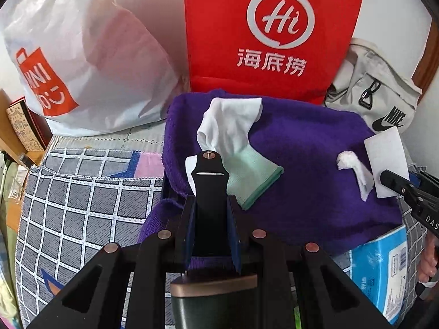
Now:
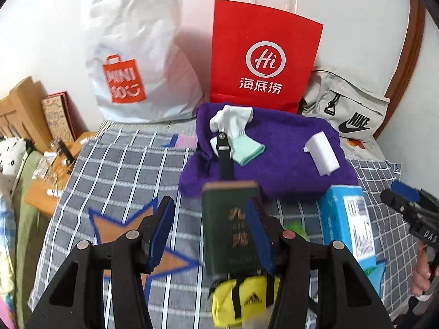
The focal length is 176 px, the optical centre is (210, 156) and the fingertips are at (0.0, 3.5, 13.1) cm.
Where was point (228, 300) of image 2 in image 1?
out of view
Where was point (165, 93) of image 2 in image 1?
[105, 88]
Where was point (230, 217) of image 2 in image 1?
out of view
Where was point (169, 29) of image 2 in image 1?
out of view
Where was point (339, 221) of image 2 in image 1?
[378, 288]
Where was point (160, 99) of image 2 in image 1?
[100, 100]
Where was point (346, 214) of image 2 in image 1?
[387, 277]
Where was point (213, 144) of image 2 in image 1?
[189, 170]
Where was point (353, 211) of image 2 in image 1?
[395, 269]
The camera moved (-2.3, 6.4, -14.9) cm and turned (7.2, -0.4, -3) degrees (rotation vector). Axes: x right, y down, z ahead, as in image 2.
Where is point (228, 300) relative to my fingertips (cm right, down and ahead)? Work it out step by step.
In image 1: out of view, so can't triangulate
Depth ~ 16.1 cm
Right of the camera ~ 2.2 cm
Down from the camera ~ 17.8 cm
From the fingertips = (right, down, depth) - fingertips = (2.2, 17.8, 16.1) - (0.0, 3.5, 13.1) = (2.2, 14.3, 3.0) cm
Between the fingers? no
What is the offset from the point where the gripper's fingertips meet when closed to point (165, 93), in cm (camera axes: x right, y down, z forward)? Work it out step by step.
In image 1: (105, 88)
Lens distortion: too large to triangulate
Depth ~ 31.1 cm
Right of the camera ~ -8.5 cm
Down from the camera ~ -12.0 cm
From the fingertips = (right, down, depth) - fingertips = (-8.5, -12.0, 31.1) - (0.0, 3.5, 13.1) = (-8.5, -15.5, 18.0) cm
Between the fingers? no
